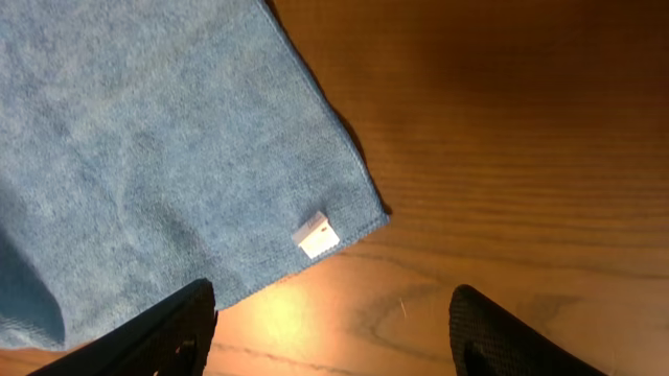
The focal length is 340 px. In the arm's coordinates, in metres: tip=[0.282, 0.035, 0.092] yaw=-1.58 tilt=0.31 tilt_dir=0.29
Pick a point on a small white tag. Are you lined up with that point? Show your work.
Small white tag: pixel (317, 238)
Spot straight below the gripper: (349, 222)
Error right in the picture ≈ -0.019 m
Error up in the picture ≈ -0.011 m
Picture right, in the arm's axes = (cos(yaw), sin(yaw)) = (cos(-1.58), sin(-1.58)) = (-0.009, -1.000)
Picture up, in the arm's axes = (-sin(yaw), cos(yaw)) = (1.000, -0.009)
Move = error right × picture right + error up × picture up = -0.019 × (-0.009, -1.000) + (-0.011) × (1.000, -0.009) = (-0.011, 0.019) m
Target = tip + move = (0.282, 0.035) + (-0.011, 0.019) = (0.271, 0.054) m
Distance to move = √((-0.011)² + 0.019²) = 0.022 m
Lined up (within 0.02 m)? 0.022 ≥ 0.02, so no
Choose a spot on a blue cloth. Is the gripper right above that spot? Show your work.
Blue cloth: pixel (178, 149)
Spot straight below the gripper: (349, 222)
Error right in the picture ≈ -0.103 m
Error up in the picture ≈ 0.041 m
Picture right, in the arm's axes = (cos(yaw), sin(yaw)) = (cos(-1.58), sin(-1.58)) = (-0.009, -1.000)
Picture up, in the arm's axes = (-sin(yaw), cos(yaw)) = (1.000, -0.009)
Move = error right × picture right + error up × picture up = -0.103 × (-0.009, -1.000) + 0.041 × (1.000, -0.009) = (0.042, 0.103) m
Target = tip + move = (0.282, 0.035) + (0.042, 0.103) = (0.324, 0.138) m
Distance to move = √(0.042² + 0.103²) = 0.111 m
Lined up (within 0.02 m)? 0.111 ≥ 0.02, so no
